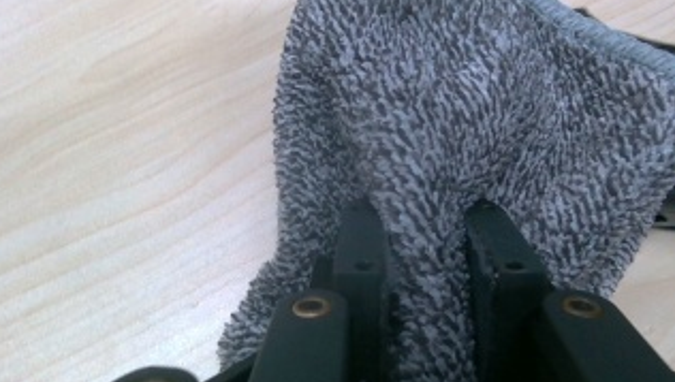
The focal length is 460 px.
Q1. camera to the spot at pixel (7, 88) distance pls
(A) 191 mm (B) 87 mm
A1. A

Q2. camera to the spot at pixel (441, 240) distance pls
(A) 84 mm (B) 48 mm
A2. A

Q3. camera to the spot at pixel (517, 118) distance pls
(A) 203 mm (B) 20 mm (C) 93 mm (D) 43 mm
A3. C

Q4. camera to the spot at pixel (492, 99) distance pls
(A) 92 mm (B) 62 mm
A4. A

